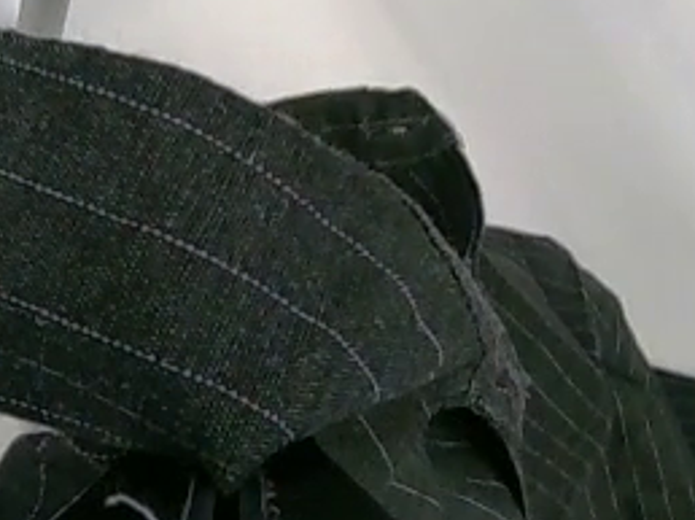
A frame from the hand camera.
A string stretched from the spot at pixel 235,383 to the spot at pixel 348,273 would measure 17 millimetres.
In camera coordinates, the spot at pixel 348,273 has a depth of 110 millimetres.
Measured from the camera, the spot at pixel 653,136 is 718 millimetres away.
The spot at pixel 540,227 sits 657 millimetres from the camera.
Judging by eye, the spot at pixel 176,405 is 105 millimetres from the camera.
